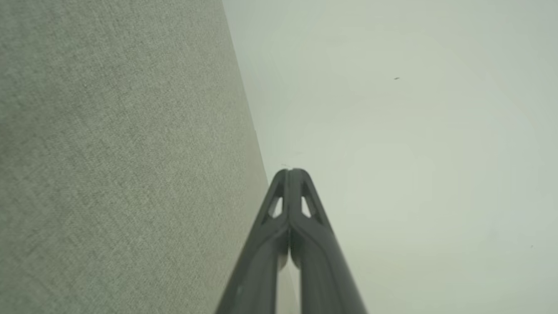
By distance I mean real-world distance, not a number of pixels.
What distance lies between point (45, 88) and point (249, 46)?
18.30 inches

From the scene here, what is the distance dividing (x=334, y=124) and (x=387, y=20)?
20.4 centimetres

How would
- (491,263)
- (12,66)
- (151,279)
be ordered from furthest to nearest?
(491,263) → (151,279) → (12,66)

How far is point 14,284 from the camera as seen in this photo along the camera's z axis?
0.352ft

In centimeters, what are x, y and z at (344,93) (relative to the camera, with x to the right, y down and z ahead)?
(12.0, -11.6, 55.4)

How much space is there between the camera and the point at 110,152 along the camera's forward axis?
14.7cm

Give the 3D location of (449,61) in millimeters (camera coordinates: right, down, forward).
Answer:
(280, -158, 487)

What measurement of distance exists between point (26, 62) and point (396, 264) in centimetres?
79.2

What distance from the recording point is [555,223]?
0.610 metres

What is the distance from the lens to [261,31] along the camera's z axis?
20.77 inches

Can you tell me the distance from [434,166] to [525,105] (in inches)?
7.13

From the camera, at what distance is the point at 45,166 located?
117 millimetres

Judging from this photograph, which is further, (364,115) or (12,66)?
(364,115)

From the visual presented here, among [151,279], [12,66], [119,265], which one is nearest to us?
[12,66]

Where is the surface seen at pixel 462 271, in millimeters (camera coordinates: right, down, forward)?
(443, 278, 724)

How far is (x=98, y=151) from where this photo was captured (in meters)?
0.140

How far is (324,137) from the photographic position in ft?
1.978

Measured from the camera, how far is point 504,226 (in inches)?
25.10

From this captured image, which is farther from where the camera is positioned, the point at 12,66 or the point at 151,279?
the point at 151,279

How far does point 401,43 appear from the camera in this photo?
489 mm

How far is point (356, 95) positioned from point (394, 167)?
173 mm

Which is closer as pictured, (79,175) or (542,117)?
(79,175)

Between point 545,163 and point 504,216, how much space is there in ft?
0.484
